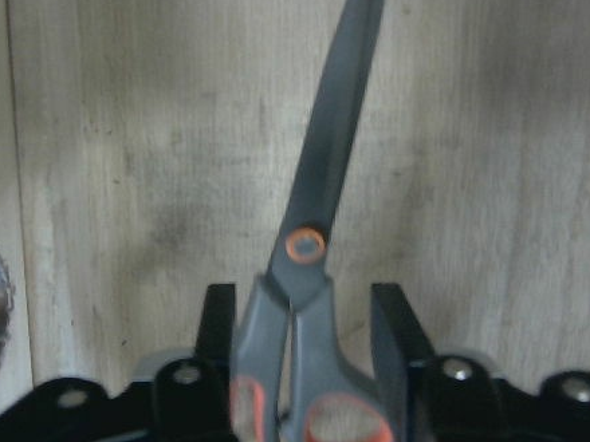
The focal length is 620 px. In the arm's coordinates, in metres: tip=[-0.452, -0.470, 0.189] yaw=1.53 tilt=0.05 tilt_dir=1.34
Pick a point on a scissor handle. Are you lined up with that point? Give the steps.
Scissor handle: at (326, 381)
Where the gripper would land: (294, 340)
Offset right in the picture ≈ 0.012 m
Offset up in the picture ≈ -0.022 m
Picture right, in the arm's axes = (cos(yaw), sin(yaw)) = (cos(1.53), sin(1.53)) = (0.041, 0.999)
Picture up, in the arm's axes = (-sin(yaw), cos(yaw)) = (-0.999, 0.041)
Move = offset right * picture right + offset up * picture up = 0.012 * (0.041, 0.999) + (-0.022) * (-0.999, 0.041) = (0.022, 0.011) m
Goal = tip + move = (-0.452, -0.470) + (0.022, 0.011) = (-0.430, -0.459) m
Distance to move = sqrt(0.022^2 + 0.011^2) = 0.025 m
Lined up (within 0.02 m)? 0.025 >= 0.02, so no
